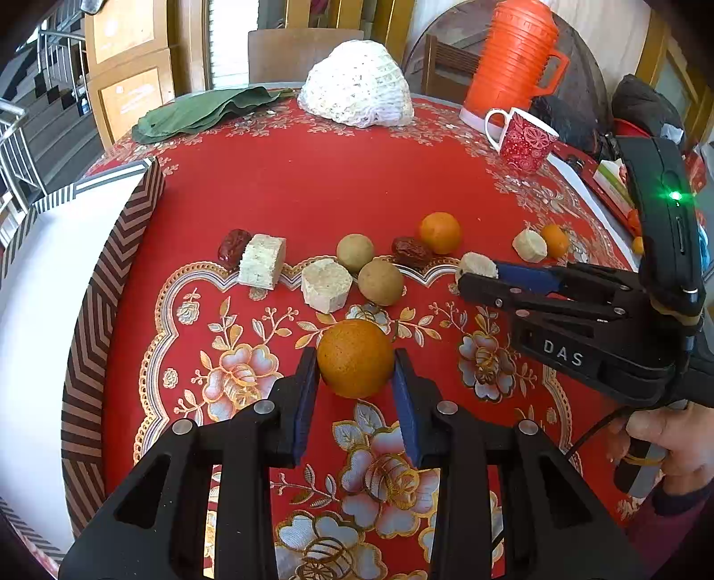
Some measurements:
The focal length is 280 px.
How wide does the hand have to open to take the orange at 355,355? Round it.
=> 0.03 m
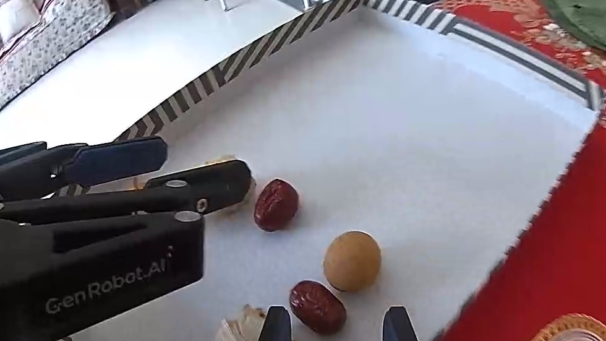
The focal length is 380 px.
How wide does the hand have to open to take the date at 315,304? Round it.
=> 0.02 m
